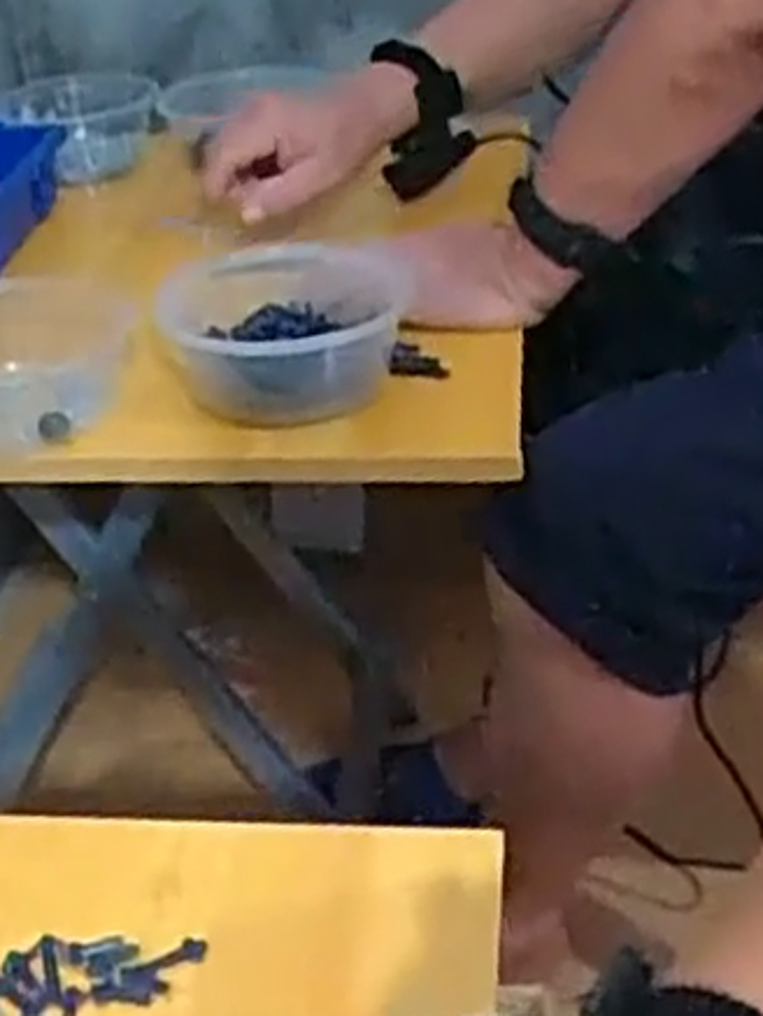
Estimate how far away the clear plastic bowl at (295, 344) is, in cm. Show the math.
Edges: (153, 314), (405, 314)
True span ~ 13.9 cm
Span in the image = 405 - 153 = 252 px
Focal length ~ 1510 px
Depth = focal length * true span / span in the image = 1510 * 13.9 / 252 = 83.3 cm
